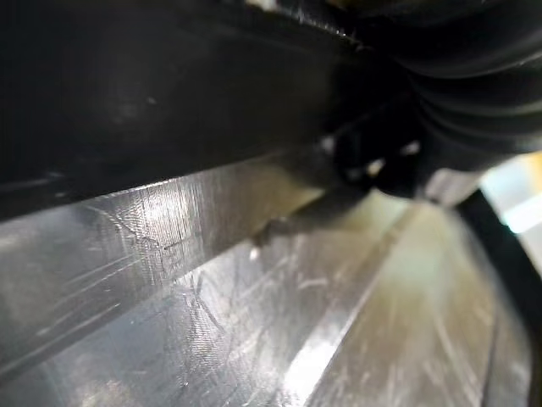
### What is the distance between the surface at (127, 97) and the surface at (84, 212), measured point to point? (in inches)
1.1 in

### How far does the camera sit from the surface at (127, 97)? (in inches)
1.9 in

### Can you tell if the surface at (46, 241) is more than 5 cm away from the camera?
yes

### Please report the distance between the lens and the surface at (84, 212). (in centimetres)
5.9 cm

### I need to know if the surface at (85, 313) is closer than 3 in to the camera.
yes

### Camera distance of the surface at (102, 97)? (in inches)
1.9 in

